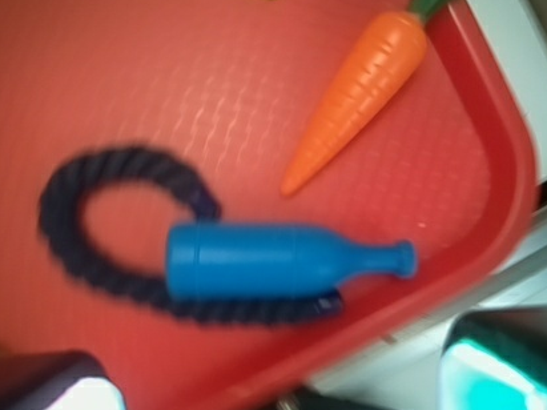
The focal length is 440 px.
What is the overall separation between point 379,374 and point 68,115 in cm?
20.6

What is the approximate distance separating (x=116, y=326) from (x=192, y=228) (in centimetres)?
7.2

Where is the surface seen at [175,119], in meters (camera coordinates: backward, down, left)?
(-0.220, -0.043, 0.049)

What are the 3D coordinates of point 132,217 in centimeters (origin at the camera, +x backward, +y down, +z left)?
(-21.9, 0.6, 7.0)

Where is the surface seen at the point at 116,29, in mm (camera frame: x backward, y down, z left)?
(-219, -87, 78)

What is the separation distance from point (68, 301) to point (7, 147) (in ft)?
0.27

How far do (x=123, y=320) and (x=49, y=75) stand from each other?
0.420 feet

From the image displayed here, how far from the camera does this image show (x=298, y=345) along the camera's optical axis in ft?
0.70

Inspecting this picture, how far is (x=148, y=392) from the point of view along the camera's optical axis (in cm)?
22.1

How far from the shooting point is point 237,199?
22.1 centimetres

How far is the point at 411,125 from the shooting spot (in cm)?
22.3

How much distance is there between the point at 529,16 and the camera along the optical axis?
22.7cm

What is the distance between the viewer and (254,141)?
0.22 m

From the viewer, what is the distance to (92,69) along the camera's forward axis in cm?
21.9

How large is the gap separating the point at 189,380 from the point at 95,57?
16.9 cm

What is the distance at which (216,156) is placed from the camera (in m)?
0.22

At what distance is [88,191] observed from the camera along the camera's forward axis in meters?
0.21

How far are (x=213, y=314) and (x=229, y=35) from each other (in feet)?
0.45
